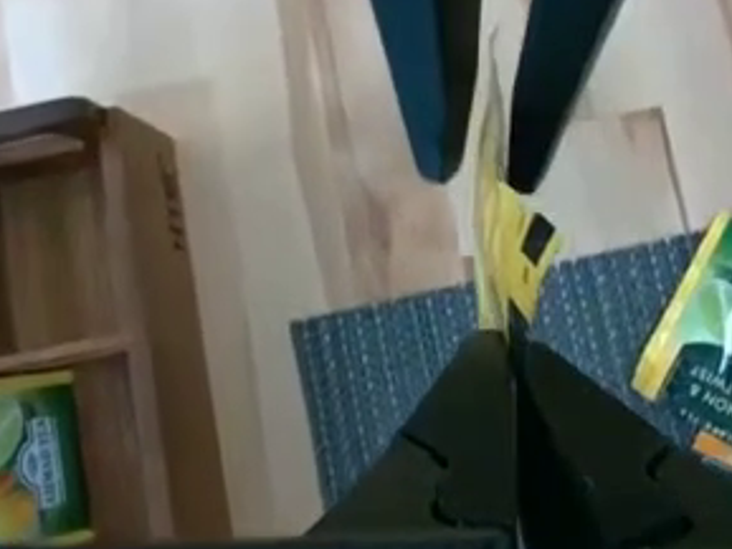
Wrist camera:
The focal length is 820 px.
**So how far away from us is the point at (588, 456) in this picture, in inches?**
2.9 in

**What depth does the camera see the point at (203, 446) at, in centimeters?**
31.7 cm

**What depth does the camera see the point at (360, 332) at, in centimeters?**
32.4 cm

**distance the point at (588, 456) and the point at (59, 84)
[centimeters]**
33.6 cm

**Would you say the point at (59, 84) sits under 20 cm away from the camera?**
Nope

